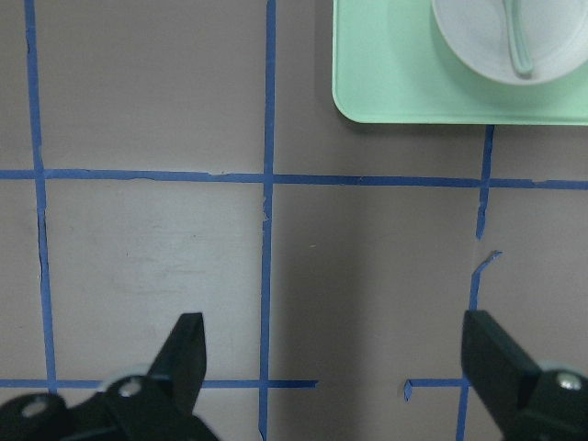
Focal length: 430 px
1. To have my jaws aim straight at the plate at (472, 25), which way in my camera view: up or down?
Up.
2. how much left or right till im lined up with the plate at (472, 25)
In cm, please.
15.5 centimetres right.
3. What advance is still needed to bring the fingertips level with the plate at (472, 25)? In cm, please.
Around 32.2 centimetres.
